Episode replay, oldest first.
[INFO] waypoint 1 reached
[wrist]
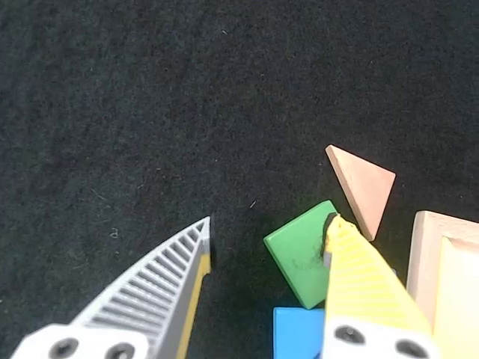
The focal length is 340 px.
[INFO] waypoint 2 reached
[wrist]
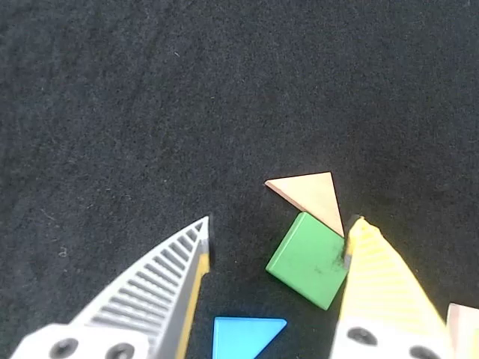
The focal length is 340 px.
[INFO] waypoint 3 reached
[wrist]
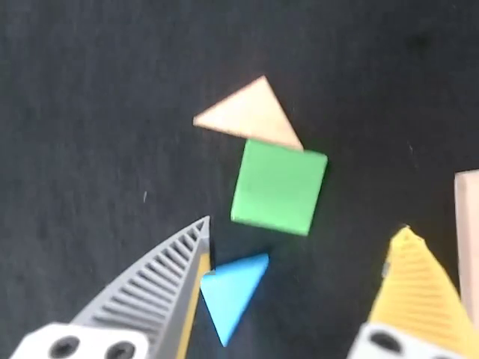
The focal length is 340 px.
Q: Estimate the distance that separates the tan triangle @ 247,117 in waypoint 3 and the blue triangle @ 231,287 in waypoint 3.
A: 7.8 cm
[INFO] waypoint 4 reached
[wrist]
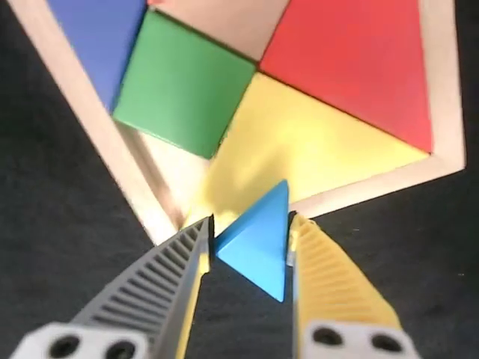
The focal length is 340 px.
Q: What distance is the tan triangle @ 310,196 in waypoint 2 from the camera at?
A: 17.8 cm
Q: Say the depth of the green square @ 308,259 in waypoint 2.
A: 16.5 cm
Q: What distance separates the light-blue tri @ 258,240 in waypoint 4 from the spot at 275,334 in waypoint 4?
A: 7.4 cm
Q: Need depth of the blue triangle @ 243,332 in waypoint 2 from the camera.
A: 16.0 cm
